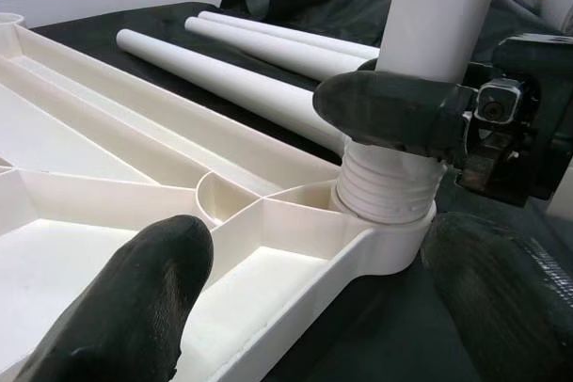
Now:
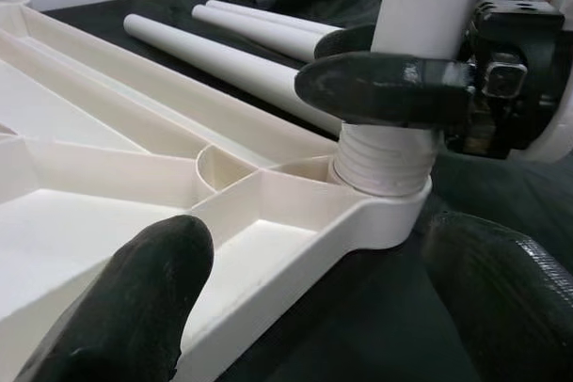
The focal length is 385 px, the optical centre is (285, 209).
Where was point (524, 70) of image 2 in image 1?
[517, 94]
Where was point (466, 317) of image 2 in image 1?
on the gripper
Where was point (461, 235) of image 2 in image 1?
on the gripper
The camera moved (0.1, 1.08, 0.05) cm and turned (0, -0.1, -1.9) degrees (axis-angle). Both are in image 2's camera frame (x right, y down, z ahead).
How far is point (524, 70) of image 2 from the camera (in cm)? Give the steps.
In image 1: (517, 94)
Lens distortion: small
Without the rotation = (517, 94) rotated by (0, 0.1, 1.9) degrees = (522, 102)
Shift in y = 102 − 70 = 32 px
Pixels from centre = 102 − 209 = -107 px
Depth = (focal length × move down − pixels from centre × move ahead) ÷ shift = (385 × 1.08 − (-107) × 0.05) ÷ 32 = (415.8 − (-5.35)) ÷ 32 = 421.15 ÷ 32 = 13.2 cm
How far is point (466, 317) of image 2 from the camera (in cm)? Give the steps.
In image 1: it moves with the camera, so can't triangulate
Depth ≈ 7.9 cm
